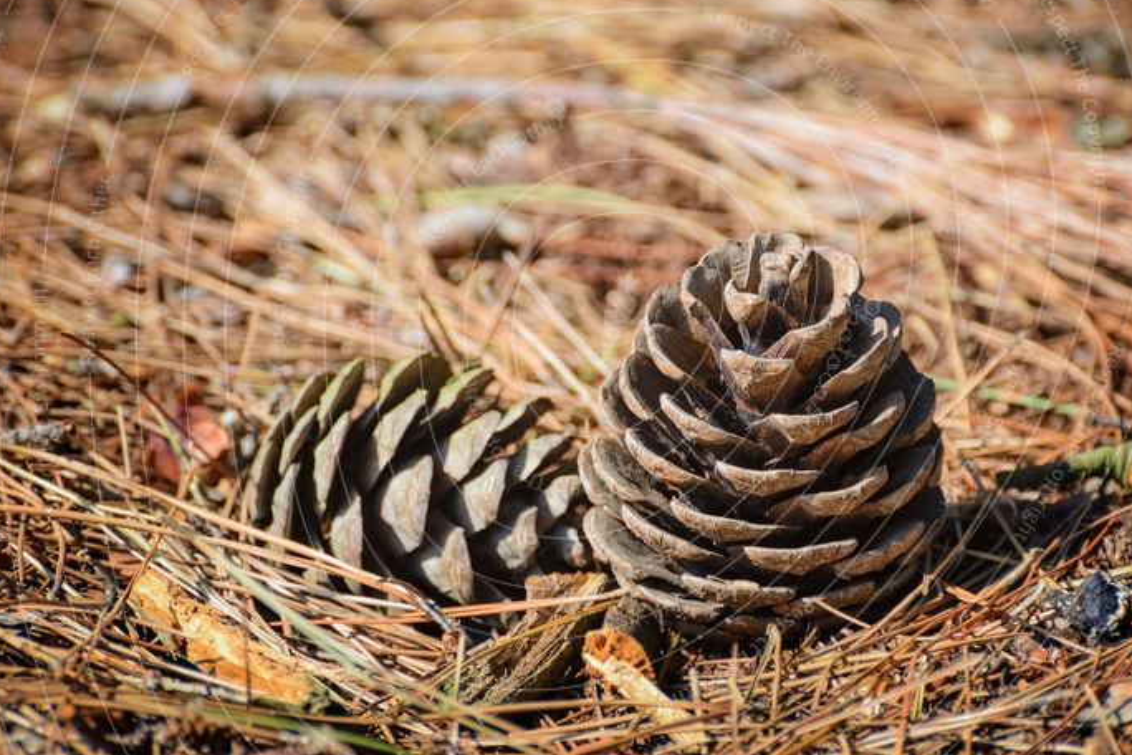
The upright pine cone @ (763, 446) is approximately 0.069 meters in width.
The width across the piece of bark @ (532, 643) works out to 0.013 meters.
